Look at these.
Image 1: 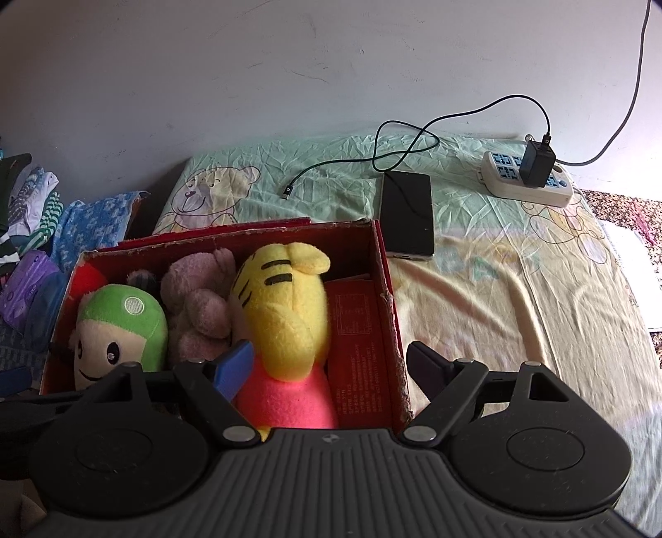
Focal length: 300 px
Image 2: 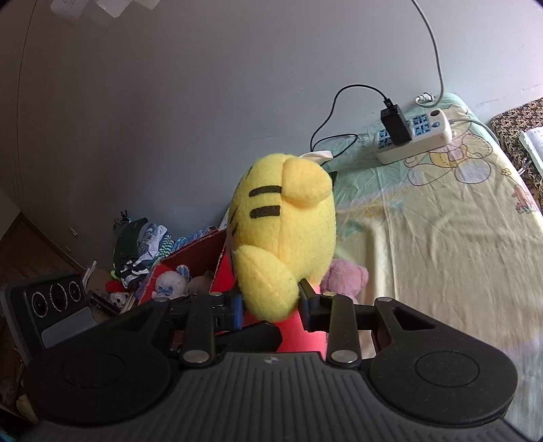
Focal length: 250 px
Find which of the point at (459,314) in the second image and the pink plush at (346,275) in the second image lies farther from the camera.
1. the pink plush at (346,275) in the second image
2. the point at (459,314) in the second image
1. the pink plush at (346,275) in the second image
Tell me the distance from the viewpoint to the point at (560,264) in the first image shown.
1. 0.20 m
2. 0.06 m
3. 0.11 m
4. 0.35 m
4. 0.35 m
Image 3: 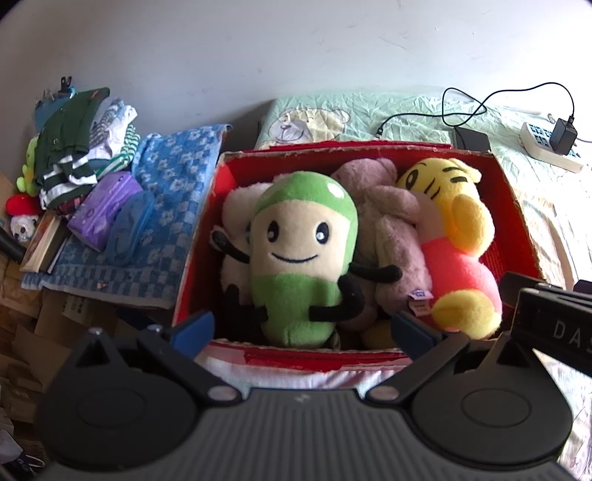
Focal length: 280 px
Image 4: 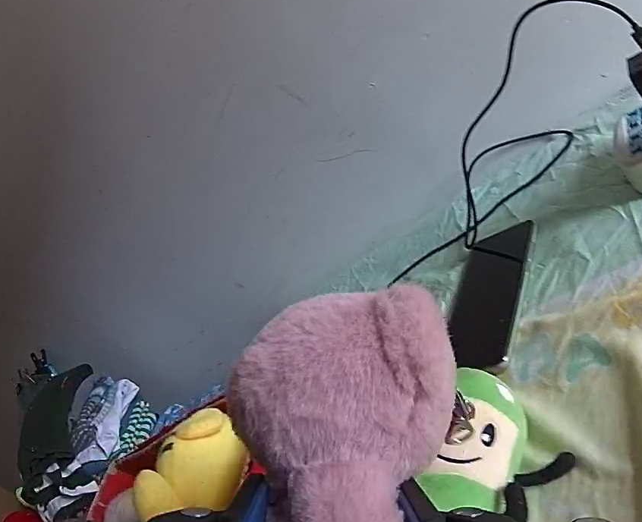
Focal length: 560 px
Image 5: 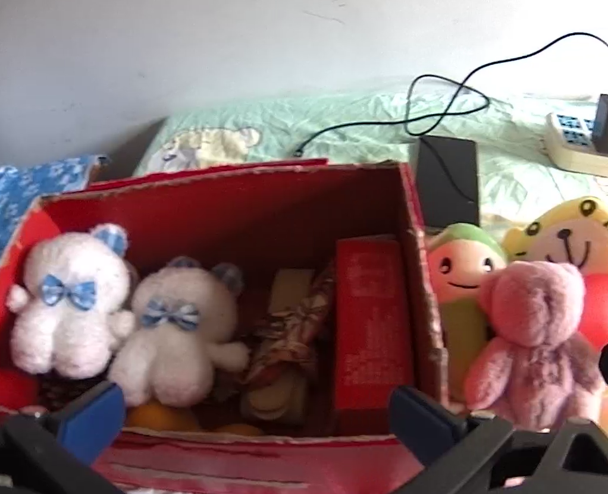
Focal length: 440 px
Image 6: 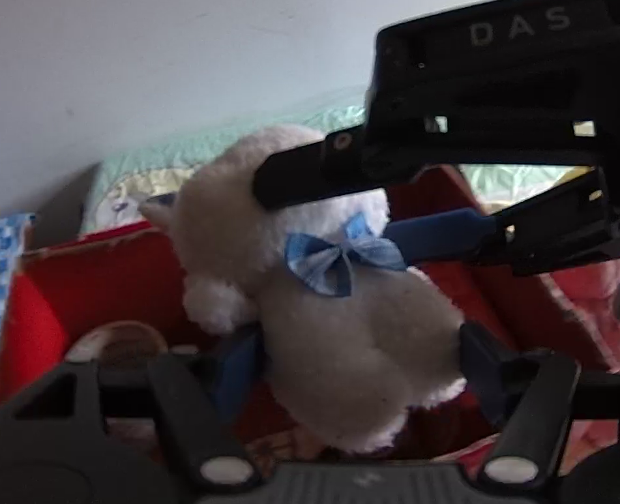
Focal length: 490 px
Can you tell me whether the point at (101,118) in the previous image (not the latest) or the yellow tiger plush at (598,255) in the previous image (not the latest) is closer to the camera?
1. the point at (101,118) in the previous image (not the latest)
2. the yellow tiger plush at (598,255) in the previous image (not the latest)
2. the yellow tiger plush at (598,255) in the previous image (not the latest)
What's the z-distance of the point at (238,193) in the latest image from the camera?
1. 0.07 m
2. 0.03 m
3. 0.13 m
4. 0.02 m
3. 0.13 m
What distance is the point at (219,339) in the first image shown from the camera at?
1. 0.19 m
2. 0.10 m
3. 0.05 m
1. 0.19 m
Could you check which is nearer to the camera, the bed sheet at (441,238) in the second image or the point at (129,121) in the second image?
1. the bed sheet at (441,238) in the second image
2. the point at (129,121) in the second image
1. the bed sheet at (441,238) in the second image
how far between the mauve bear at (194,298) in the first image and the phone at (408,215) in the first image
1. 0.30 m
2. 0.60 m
1. 0.30 m
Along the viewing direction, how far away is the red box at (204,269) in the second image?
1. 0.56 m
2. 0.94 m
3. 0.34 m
1. 0.56 m
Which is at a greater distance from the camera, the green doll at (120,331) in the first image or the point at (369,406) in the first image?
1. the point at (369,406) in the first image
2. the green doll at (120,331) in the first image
1. the point at (369,406) in the first image
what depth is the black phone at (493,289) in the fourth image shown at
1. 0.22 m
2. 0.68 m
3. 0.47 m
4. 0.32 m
3. 0.47 m
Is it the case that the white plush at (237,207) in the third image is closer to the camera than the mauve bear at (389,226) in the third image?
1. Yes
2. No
2. No
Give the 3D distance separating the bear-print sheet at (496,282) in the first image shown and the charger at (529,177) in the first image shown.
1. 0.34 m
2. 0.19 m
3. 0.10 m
2. 0.19 m
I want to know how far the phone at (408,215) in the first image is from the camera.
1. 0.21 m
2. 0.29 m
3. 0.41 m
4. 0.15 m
3. 0.41 m
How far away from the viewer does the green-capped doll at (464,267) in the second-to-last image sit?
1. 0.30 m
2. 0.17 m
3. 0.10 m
1. 0.30 m
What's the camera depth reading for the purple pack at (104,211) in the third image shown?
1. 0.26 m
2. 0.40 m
2. 0.40 m
